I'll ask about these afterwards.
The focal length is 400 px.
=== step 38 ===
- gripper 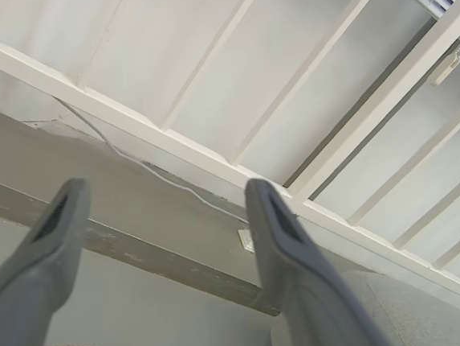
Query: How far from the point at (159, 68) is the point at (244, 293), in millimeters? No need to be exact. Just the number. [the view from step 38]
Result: 595
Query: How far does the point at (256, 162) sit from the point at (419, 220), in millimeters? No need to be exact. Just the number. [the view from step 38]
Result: 465
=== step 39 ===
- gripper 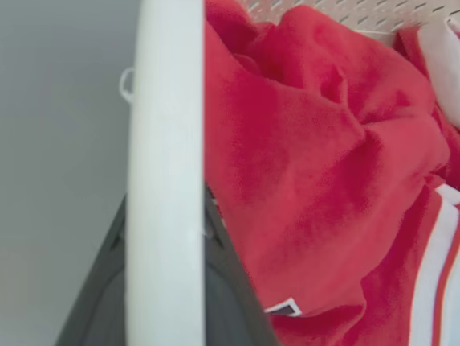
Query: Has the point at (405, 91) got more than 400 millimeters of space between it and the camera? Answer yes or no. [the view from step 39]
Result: no
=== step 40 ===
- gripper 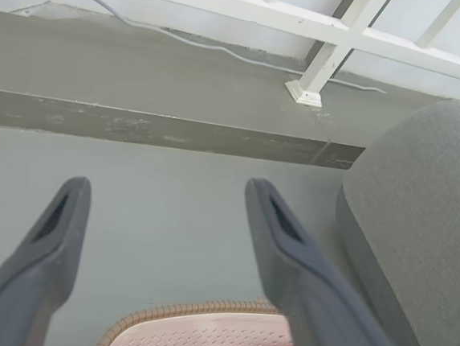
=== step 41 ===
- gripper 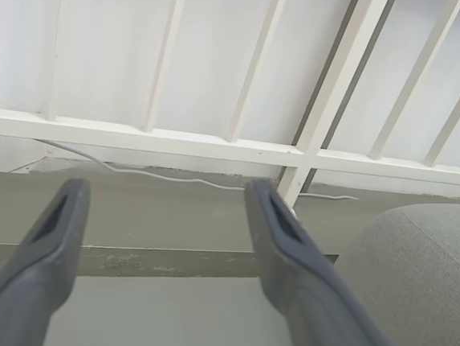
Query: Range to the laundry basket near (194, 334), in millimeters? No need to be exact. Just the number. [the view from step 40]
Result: 423
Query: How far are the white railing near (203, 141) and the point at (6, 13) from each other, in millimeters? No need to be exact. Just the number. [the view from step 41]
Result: 469
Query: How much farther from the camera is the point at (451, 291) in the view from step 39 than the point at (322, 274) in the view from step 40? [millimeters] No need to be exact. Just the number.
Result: 109
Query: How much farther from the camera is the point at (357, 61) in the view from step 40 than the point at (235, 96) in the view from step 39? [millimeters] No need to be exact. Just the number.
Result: 1011
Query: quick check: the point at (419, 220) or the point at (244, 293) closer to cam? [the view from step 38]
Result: point at (244, 293)
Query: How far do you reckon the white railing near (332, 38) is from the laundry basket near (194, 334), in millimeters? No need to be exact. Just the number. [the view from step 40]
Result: 641
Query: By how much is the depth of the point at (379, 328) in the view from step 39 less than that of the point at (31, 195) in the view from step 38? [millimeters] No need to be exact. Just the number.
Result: 501
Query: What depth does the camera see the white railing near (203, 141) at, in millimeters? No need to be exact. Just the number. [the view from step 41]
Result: 826
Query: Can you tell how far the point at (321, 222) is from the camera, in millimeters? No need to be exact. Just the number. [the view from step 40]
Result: 785
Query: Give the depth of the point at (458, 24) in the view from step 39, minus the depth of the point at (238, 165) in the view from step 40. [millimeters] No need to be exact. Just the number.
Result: -569
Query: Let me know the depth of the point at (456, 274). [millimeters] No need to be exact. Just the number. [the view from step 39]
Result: 190
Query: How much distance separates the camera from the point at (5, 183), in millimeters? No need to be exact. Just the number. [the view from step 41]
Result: 777
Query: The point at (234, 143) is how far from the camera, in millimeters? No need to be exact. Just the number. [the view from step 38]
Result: 1170
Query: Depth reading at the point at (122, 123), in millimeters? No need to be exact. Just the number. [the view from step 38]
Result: 787
